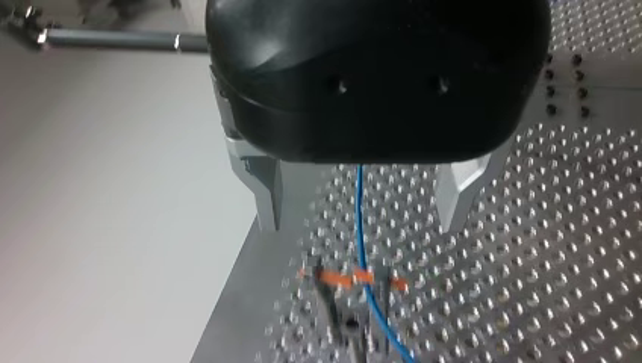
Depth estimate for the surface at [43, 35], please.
The camera is 76.6 cm from the surface at [43, 35].

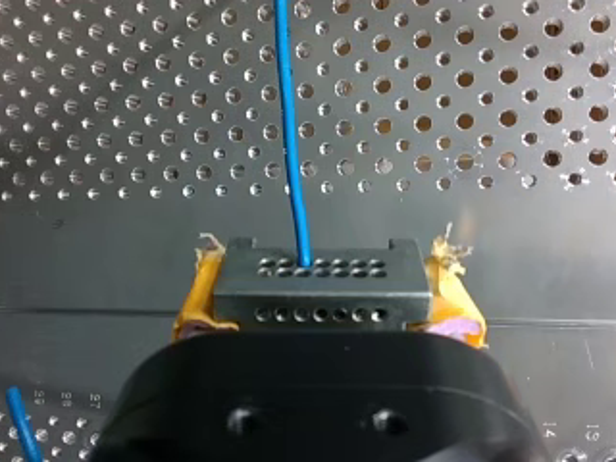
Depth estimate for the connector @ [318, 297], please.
The camera is 11.2 cm from the connector @ [318, 297].

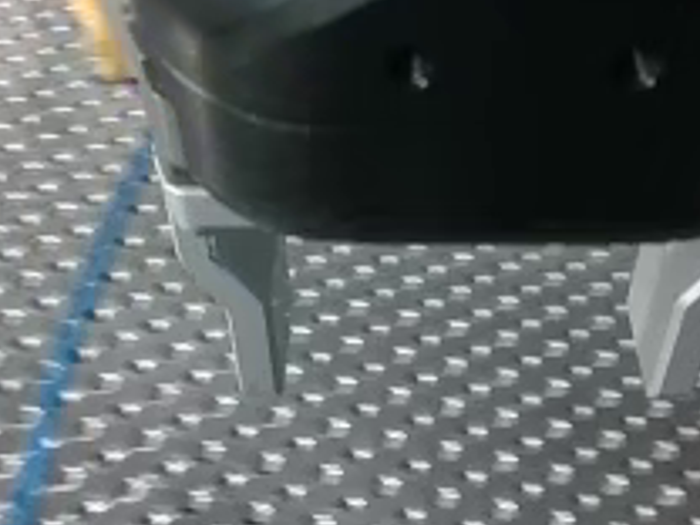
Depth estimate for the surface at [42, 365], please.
The camera is 35.9 cm from the surface at [42, 365].

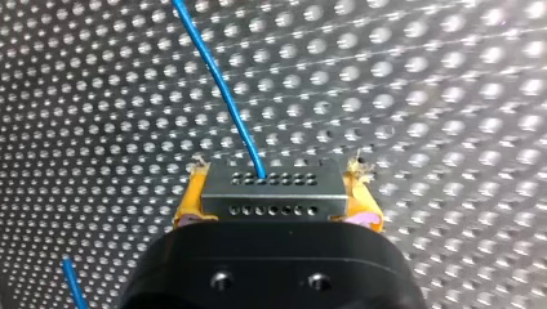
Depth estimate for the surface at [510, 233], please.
The camera is 24.4 cm from the surface at [510, 233].

